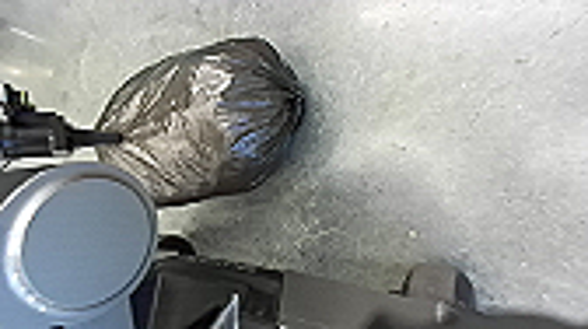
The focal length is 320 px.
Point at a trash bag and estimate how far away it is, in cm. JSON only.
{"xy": [204, 113], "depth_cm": 45.9}
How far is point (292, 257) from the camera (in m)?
0.606
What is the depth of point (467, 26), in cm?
45.2
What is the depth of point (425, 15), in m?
0.482
